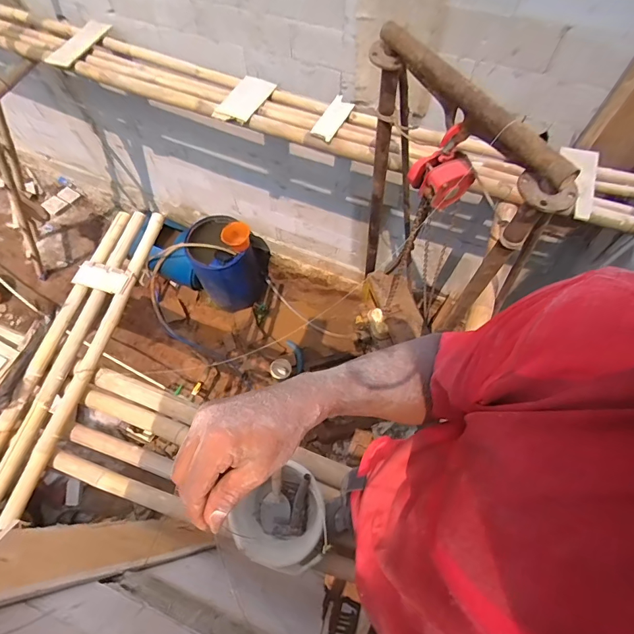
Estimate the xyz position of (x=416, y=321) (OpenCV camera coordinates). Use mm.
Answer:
(645, 32, 2661)

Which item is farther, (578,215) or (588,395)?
(578,215)

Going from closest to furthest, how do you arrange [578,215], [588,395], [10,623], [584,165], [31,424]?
[588,395]
[10,623]
[31,424]
[578,215]
[584,165]

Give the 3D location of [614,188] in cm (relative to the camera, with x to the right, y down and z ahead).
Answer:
(140.2, -60.7, 192.9)

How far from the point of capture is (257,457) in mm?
302

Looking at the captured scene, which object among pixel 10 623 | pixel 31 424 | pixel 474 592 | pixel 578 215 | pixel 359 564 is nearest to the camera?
pixel 474 592

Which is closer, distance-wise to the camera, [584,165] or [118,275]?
[118,275]

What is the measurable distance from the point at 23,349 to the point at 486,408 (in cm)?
187.9

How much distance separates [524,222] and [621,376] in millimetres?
1162

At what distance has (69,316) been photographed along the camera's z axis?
1623mm

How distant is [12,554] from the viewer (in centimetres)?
74.4

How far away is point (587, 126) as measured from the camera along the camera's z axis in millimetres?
2014

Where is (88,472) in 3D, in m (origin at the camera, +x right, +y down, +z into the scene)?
(-0.822, 0.561, 1.473)

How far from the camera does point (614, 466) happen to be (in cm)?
19.3

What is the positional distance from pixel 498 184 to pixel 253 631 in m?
2.011

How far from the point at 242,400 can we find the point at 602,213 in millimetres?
2067

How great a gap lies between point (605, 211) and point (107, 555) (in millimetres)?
2238

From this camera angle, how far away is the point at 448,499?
292 millimetres

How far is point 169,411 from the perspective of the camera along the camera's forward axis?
1.548 metres

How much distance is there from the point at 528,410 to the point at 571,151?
2.243 metres

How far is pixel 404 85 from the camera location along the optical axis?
1.509 meters

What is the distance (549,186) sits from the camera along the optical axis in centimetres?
105.8

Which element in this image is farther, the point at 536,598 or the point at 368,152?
the point at 368,152
